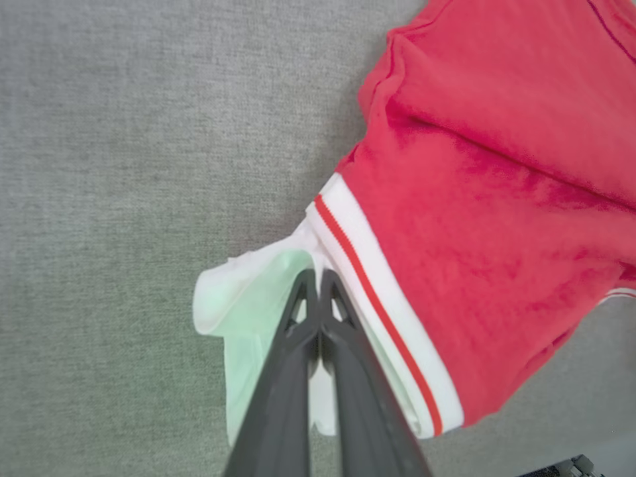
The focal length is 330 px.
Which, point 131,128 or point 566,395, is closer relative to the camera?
point 131,128

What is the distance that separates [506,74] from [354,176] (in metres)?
0.11

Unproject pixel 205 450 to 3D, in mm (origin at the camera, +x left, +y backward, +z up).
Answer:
(46, -134, -88)

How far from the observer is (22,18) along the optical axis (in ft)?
0.37

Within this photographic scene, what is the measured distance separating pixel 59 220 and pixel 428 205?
0.14m

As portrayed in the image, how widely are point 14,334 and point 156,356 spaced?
0.162 feet

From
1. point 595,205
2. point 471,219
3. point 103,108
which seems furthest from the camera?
point 595,205

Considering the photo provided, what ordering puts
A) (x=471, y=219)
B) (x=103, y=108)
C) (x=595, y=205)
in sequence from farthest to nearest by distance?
(x=595, y=205) → (x=471, y=219) → (x=103, y=108)

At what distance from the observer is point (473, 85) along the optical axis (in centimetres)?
14.5

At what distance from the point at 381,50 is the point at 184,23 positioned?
8.4cm

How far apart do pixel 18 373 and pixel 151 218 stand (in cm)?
7.4

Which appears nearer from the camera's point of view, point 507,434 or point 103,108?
point 103,108

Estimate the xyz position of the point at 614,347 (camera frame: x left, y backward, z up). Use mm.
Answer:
(-179, -187, -66)

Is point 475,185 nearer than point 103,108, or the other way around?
point 103,108

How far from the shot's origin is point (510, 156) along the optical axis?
15.3 centimetres

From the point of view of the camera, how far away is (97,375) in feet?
0.40

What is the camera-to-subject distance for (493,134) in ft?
0.47

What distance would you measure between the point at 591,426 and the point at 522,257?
134mm

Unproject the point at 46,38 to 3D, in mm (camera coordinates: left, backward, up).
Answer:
(102, -114, 75)

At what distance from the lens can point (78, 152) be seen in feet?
0.38

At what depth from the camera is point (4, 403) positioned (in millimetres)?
114

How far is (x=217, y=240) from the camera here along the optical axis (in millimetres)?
129

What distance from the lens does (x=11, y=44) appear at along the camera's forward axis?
111 mm
